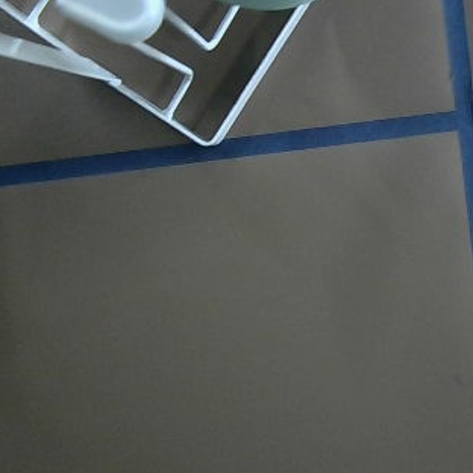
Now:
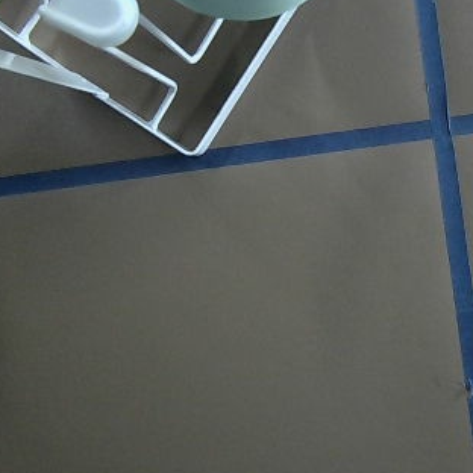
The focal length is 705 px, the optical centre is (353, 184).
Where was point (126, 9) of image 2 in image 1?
[152, 3]
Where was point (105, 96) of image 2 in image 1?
[117, 83]
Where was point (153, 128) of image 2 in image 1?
[168, 116]
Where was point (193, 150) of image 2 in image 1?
[209, 140]
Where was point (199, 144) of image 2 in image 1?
[215, 134]
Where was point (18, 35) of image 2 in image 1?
[26, 18]
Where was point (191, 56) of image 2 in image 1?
[208, 42]
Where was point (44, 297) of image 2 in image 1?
[55, 291]
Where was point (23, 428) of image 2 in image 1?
[34, 423]
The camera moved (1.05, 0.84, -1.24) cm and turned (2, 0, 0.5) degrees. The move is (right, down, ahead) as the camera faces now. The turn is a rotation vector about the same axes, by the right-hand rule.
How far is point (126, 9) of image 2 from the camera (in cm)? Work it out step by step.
Same point in image 1: (152, 3)
Lens distortion: small
With the camera's turn undone = (152, 3) rotated by (-2, 0, -0.5) degrees = (152, 31)
Shift in x = 152 - 126 = 26 px
Pixels from centre = 152 - 353 = -201 px
Depth = (focal length * move right - pixels from centre * move ahead) / shift = (705 * 1.05 - (-201) * (-1.24)) / 26 = (740.25 - 249.24) / 26 = 491.01 / 26 = 18.9 cm
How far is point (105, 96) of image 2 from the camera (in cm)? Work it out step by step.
Same point in image 1: (117, 83)
Lens distortion: small
With the camera's turn undone = (117, 83) rotated by (-2, 0, -0.5) degrees = (117, 110)
Shift in y = 110 - 96 = 14 px
Pixels from centre = 110 - 184 = -74 px
Depth = (focal length * move down - pixels from centre * move ahead) / shift = (705 * 0.84 - (-74) * (-1.24)) / 14 = (592.2 - 91.76) / 14 = 500.44 / 14 = 35.7 cm
